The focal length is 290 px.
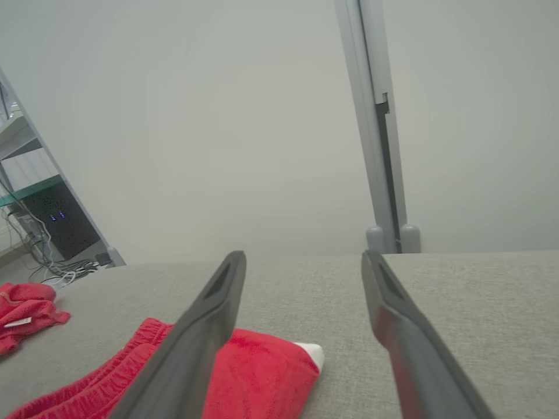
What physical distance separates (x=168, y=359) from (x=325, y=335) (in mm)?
179

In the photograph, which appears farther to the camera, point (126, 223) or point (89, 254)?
point (89, 254)

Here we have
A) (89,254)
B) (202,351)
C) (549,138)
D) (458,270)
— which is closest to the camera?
(202,351)

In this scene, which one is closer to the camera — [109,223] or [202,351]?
[202,351]

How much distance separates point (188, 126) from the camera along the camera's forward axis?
0.714 meters

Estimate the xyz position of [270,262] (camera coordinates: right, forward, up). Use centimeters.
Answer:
(-1.2, 38.1, -7.1)

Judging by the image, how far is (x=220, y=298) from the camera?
3.27 inches

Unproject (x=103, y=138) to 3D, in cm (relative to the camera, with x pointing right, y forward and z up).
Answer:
(-49.2, 84.7, 19.7)

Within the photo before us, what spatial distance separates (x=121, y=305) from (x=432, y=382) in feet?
1.355

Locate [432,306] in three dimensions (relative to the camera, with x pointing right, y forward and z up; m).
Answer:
(0.122, 0.214, -0.077)

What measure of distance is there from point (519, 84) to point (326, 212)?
1.320ft

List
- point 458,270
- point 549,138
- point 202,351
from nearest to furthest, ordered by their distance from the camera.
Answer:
point 202,351, point 458,270, point 549,138

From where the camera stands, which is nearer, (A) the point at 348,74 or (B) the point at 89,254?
(A) the point at 348,74

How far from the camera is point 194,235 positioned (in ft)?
2.888

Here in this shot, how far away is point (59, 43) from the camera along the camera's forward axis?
762mm

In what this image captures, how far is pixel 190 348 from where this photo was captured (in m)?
0.067

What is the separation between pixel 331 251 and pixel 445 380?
25.76 inches

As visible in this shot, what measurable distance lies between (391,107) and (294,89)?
0.187 m

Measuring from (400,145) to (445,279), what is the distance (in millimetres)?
350

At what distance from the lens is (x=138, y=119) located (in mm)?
766

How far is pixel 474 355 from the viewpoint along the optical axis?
0.165 metres

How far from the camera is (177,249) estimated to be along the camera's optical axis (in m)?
0.945

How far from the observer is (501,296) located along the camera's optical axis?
0.205 meters
